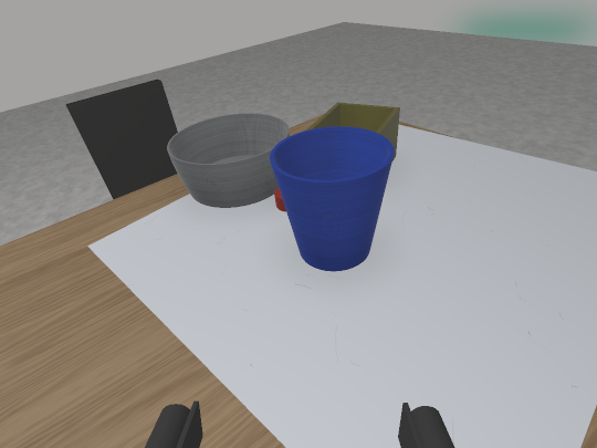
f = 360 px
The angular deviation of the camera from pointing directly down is 54°.
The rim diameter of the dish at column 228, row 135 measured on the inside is 5.0 inches.
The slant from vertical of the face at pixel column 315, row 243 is 9°.
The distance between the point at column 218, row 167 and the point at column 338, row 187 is 6.3 inches.
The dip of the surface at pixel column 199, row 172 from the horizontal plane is 86°.
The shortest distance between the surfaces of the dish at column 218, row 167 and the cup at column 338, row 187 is 2.5 inches.
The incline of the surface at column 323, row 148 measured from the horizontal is 81°.
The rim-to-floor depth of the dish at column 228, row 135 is 2.0 inches.
